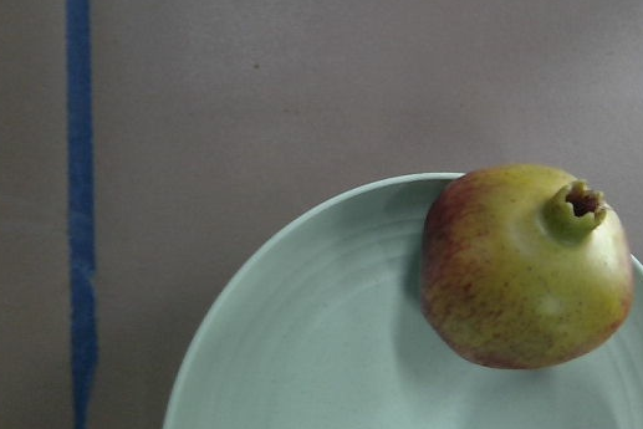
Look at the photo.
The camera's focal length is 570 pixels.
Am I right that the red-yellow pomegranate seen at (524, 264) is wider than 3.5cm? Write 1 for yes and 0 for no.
1
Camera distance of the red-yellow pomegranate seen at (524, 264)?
19.7cm, roughly.
